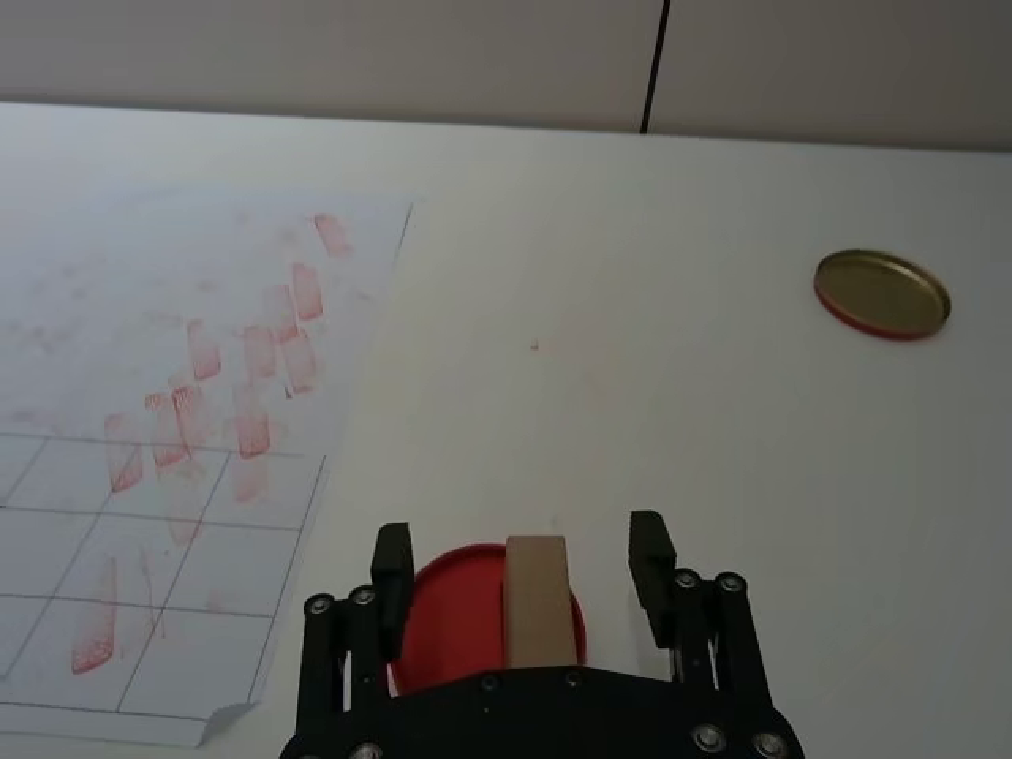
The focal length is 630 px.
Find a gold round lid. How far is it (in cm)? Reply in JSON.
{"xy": [881, 291], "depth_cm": 31.5}
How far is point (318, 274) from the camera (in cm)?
32.3
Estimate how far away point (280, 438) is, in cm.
26.3
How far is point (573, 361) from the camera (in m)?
0.291
